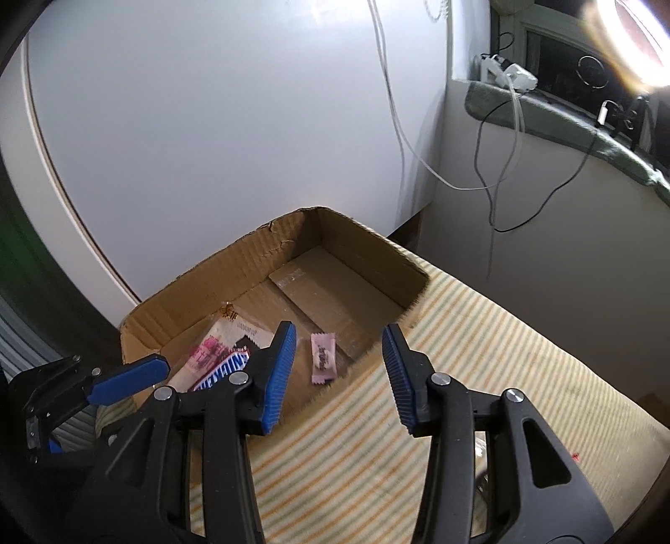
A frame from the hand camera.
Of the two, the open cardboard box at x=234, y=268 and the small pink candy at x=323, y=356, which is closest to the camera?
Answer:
the small pink candy
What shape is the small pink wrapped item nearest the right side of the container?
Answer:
Rectangular
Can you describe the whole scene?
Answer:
An open cardboard box holding a few wrapped items sits on a striped cloth, with black gripper jaws with blue pads reaching in from the bottom of the view. Behind it are a large white panel and a pale wall with loose cables hanging down. A bright light glows near a window at the top right.
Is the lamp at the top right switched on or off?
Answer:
Switched on
